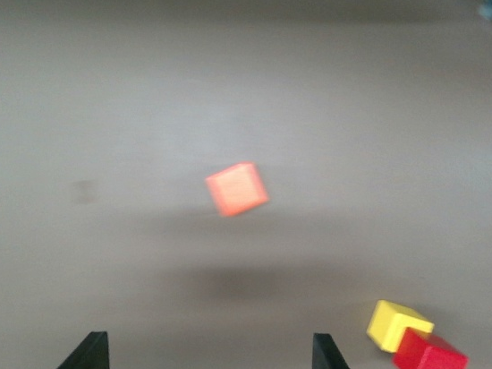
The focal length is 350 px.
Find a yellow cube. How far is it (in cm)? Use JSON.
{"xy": [390, 320], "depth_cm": 42.7}
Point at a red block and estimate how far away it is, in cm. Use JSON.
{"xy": [432, 364], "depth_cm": 37.3}
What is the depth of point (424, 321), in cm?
42.0
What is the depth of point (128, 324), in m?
0.456
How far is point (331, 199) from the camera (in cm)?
44.8
